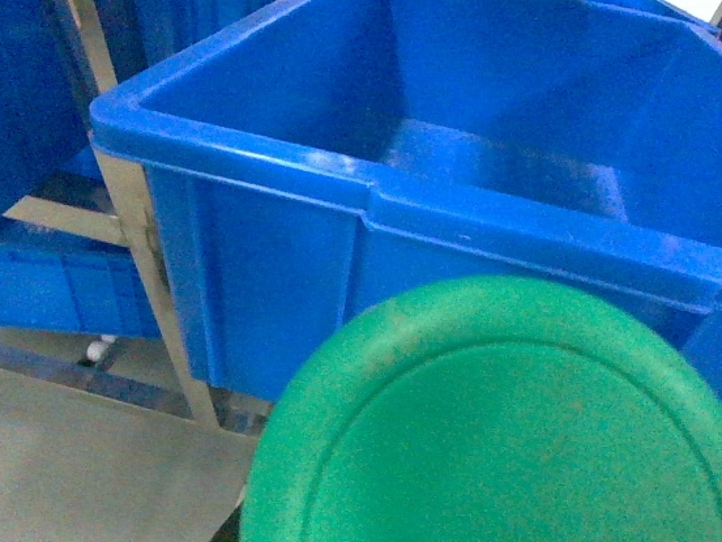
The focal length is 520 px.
> Work out how far point (x=422, y=362) is from point (x=199, y=282). I need it in centimeters. Number only.
17.4
> Compute the depth of point (x=422, y=362) in camera coordinates. I need it in centimeters. Number only.
9.7
> distance camera the green button at (x=508, y=439)
I need it in centimeters. Number only.
9.6
